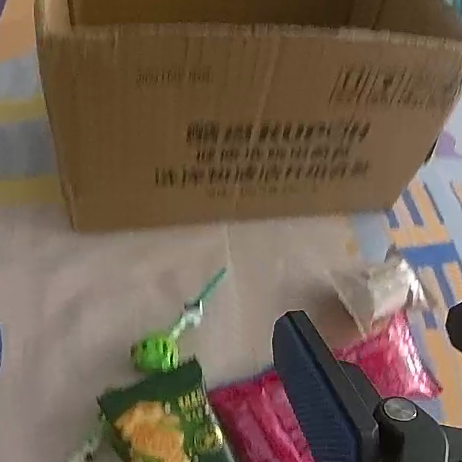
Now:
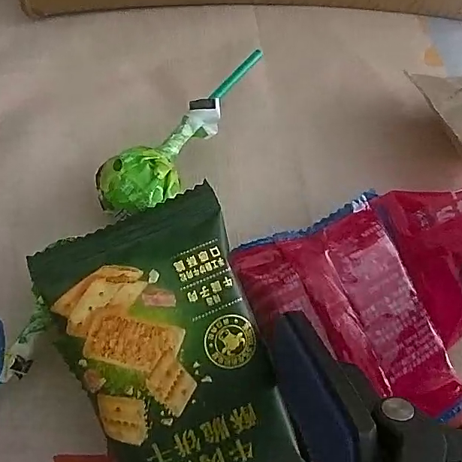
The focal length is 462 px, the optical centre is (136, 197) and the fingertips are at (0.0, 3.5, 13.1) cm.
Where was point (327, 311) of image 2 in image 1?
[264, 423]
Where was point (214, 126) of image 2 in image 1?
[199, 318]
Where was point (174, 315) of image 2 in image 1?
[178, 426]
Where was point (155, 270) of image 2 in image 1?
[168, 403]
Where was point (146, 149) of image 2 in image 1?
[160, 335]
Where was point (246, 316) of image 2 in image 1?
[216, 426]
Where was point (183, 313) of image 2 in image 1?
[183, 425]
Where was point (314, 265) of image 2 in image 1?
[256, 398]
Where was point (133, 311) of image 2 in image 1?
[157, 424]
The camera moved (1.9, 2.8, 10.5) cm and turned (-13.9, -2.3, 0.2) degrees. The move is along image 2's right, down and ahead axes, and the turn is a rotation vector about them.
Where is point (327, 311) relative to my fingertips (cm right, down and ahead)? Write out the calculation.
Same point in image 1: (264, 423)
Lens distortion: too large to triangulate
Depth ~ 11.9 cm
Right of the camera ~ 5.4 cm
Down from the camera ~ 3.2 cm
From the fingertips = (right, down, depth) - fingertips = (5.4, 3.2, 11.9) - (0.0, 3.5, 13.1) = (5.4, -0.3, -1.2) cm
If I closed now, would that point be between the fingertips? no
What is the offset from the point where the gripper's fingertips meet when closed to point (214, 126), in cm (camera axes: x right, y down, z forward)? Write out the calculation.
Same point in image 1: (199, 318)
Lens distortion: too large to triangulate
Depth ~ 14.6 cm
Right of the camera = (x - centre x) * depth / focal length = (214 - 136) * 14.6 / 462 = 2.5 cm
Down from the camera = (y - centre y) * depth / focal length = (126 - 197) * 14.6 / 462 = -2.2 cm
From the fingertips = (right, down, depth) - fingertips = (2.5, -2.2, 14.6) - (0.0, 3.5, 13.1) = (2.5, -5.7, 1.5) cm
If I closed now, would that point be between the fingertips? no
